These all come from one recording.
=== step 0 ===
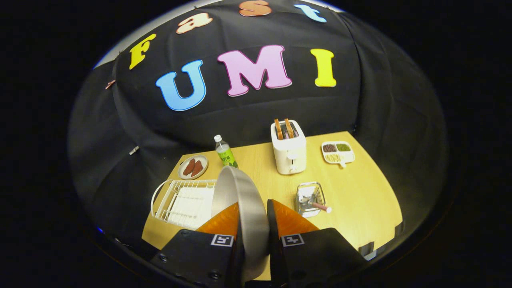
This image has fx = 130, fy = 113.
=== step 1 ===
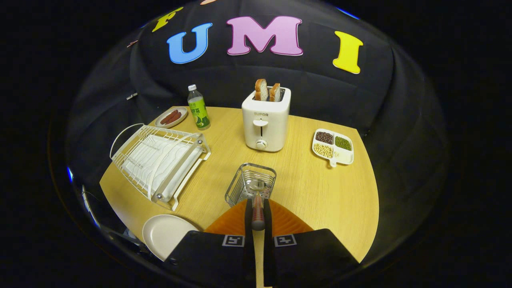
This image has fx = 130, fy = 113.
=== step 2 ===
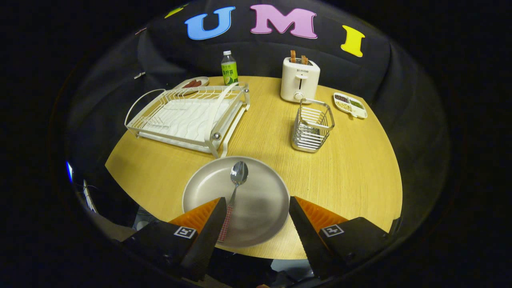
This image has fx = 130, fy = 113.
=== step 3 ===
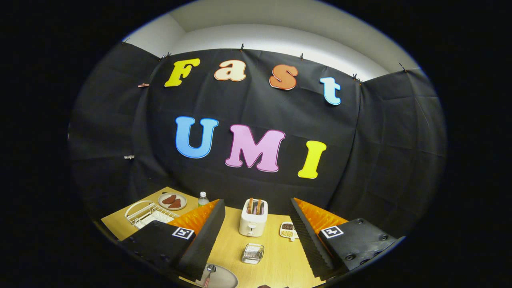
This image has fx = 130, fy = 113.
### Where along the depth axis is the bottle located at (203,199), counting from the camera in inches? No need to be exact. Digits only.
23

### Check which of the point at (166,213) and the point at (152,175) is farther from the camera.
point at (152,175)

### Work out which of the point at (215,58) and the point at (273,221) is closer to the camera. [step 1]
point at (273,221)

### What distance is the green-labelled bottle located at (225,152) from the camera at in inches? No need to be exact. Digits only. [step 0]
20

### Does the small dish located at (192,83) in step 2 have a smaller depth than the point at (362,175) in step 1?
No.

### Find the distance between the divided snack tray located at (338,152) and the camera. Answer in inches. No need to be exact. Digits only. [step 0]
21

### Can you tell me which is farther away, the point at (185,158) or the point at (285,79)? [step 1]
point at (285,79)

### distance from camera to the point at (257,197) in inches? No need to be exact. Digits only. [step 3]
34

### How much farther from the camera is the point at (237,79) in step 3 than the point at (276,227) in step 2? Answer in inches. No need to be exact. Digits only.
24

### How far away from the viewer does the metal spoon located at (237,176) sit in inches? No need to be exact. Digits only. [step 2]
9

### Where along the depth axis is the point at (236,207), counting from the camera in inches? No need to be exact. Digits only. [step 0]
5

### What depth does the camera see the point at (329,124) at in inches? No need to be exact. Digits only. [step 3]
32

